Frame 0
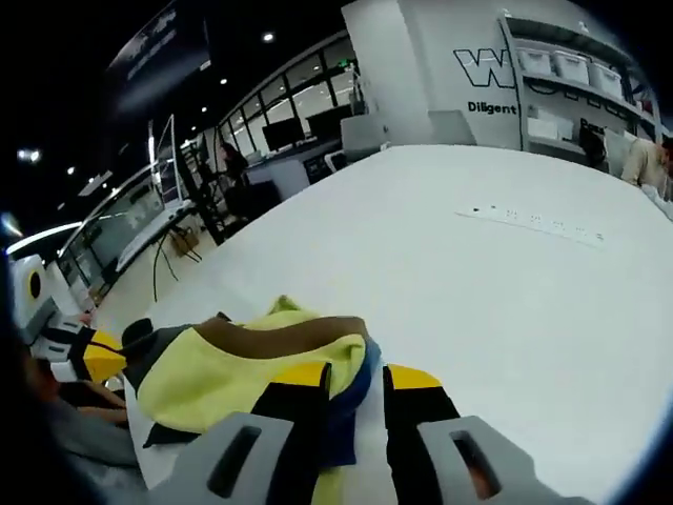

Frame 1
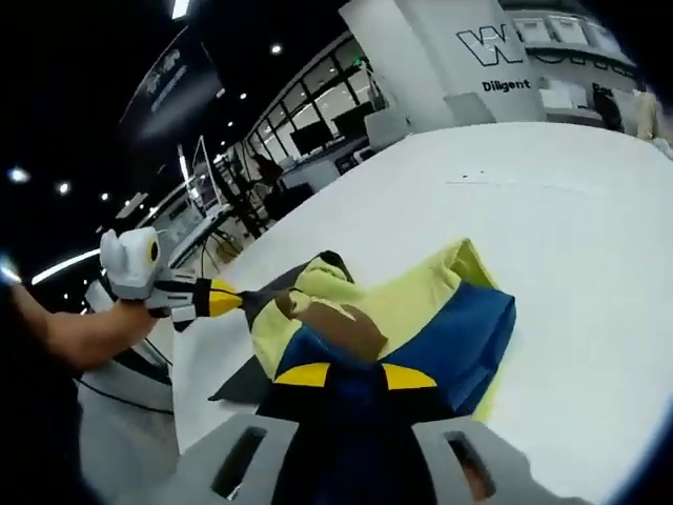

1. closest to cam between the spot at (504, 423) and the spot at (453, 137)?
The spot at (504, 423) is closest.
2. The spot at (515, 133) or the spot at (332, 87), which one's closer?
The spot at (515, 133) is closest.
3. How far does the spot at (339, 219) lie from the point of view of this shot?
1.4 feet.
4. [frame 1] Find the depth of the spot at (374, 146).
Depth: 6.5 feet.
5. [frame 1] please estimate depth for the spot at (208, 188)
It's 1.8 feet away.
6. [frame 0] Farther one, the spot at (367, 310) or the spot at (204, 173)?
The spot at (204, 173), I'd say.
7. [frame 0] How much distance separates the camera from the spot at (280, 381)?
Approximately 0.3 feet.
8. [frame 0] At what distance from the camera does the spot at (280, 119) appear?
The camera is 11.7 feet from the spot at (280, 119).
